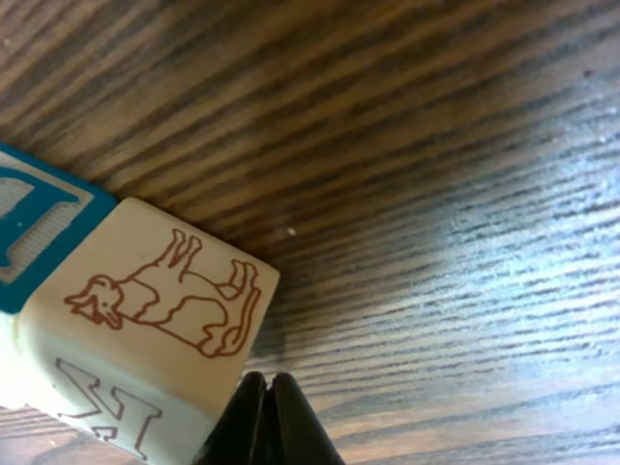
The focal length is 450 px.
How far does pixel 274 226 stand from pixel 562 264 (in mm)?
45

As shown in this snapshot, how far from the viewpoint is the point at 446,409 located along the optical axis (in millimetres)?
100

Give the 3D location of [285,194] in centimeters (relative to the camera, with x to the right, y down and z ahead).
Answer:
(-0.4, -0.6, 7.4)

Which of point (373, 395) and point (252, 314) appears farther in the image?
point (373, 395)

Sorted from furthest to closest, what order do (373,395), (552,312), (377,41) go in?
(373,395), (552,312), (377,41)

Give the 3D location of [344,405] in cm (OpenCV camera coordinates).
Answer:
(0.8, 4.0, 10.6)

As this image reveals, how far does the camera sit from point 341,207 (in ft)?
0.24

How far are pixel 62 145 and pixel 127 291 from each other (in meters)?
0.03

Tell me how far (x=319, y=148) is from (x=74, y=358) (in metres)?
0.05

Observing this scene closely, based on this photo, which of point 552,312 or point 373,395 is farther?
point 373,395

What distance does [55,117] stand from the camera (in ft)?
0.23

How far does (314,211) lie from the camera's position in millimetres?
75

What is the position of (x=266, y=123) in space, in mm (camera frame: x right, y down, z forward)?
(-7, -16, 67)

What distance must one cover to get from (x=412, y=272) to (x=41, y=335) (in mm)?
59

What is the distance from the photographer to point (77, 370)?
0.06 meters

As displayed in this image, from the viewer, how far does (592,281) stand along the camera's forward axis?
0.07m

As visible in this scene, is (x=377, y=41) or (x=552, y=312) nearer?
(x=377, y=41)

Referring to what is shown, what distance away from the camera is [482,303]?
0.08m

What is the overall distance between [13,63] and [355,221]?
60 millimetres

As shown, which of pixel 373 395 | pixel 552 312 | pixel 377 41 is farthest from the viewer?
pixel 373 395

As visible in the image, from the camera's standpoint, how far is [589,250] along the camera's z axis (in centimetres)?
7.1

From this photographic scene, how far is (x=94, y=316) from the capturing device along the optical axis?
0.207 feet

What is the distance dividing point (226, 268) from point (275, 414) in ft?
0.08
